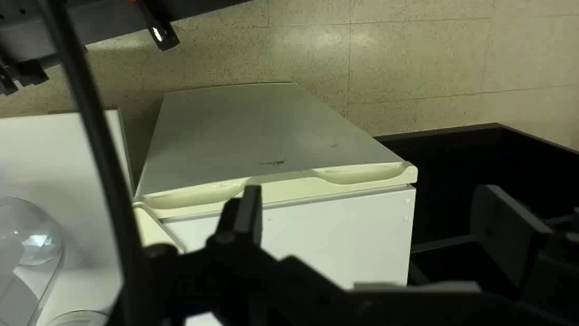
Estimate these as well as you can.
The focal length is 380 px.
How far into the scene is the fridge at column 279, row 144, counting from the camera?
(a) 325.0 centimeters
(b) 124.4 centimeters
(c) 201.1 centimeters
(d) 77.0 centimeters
(d) 77.0 centimeters
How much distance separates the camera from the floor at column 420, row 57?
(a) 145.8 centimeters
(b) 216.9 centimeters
(a) 145.8 centimeters
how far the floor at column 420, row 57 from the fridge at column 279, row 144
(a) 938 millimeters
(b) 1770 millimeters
(a) 938 millimeters
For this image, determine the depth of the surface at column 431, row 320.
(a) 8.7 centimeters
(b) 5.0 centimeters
(a) 8.7 centimeters
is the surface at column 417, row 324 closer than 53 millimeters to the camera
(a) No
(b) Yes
(a) No
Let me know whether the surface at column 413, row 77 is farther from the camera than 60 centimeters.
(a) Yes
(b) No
(a) Yes
